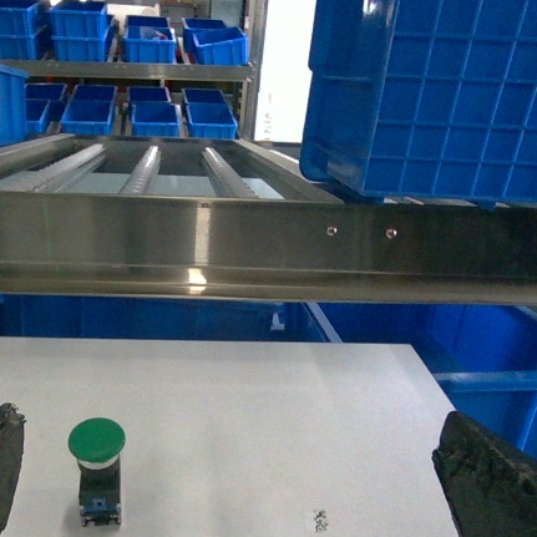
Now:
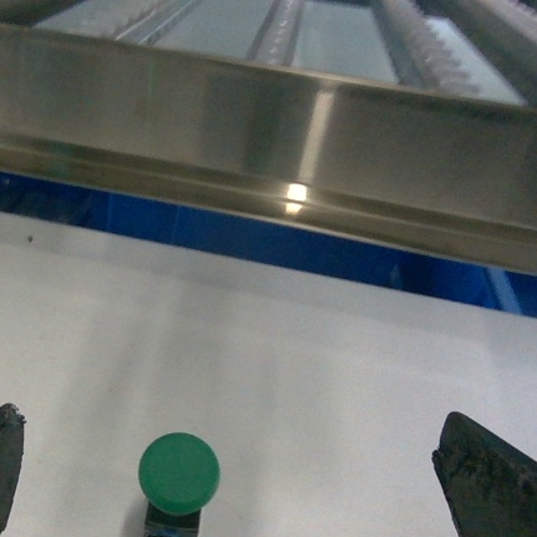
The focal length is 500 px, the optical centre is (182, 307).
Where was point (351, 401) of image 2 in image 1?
[225, 413]
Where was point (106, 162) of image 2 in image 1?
[20, 273]
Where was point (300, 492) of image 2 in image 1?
[196, 474]
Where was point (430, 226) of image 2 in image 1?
[246, 282]
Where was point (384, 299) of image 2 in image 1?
[240, 348]
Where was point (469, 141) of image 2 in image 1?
[249, 224]
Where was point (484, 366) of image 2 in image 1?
[315, 377]
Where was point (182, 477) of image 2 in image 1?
[100, 441]
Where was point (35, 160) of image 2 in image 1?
out of view
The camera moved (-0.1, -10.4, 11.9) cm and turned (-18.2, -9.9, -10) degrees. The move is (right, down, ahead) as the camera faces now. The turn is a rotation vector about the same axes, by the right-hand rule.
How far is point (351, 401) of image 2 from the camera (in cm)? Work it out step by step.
Match in image 1: (225, 413)
Lens distortion: small
Without the rotation = (225, 413) rotated by (18.2, 9.9, 10) degrees = (307, 267)
Disparity in y = 267 - 401 = -134 px
Pixels from centre = 267 - 307 = -40 px
Depth = (focal length * move down - pixels from centre * move ahead) / disparity = (500 * (-10.4) - (-40) * 11.9) / (-134) = (-5200 - (-476)) / (-134) = -4724 / (-134) = 35.3 cm
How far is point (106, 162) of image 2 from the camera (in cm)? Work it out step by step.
Match in image 1: (20, 273)
Lens distortion: small
Without the rotation = (20, 273) rotated by (18.2, 9.9, 10) degrees = (125, 87)
Disparity in y = 87 - 162 = -75 px
Pixels from centre = 87 - 307 = -220 px
Depth = (focal length * move down - pixels from centre * move ahead) / disparity = (500 * (-10.4) - (-220) * 11.9) / (-75) = (-5200 - (-2618)) / (-75) = -2582 / (-75) = 34.4 cm
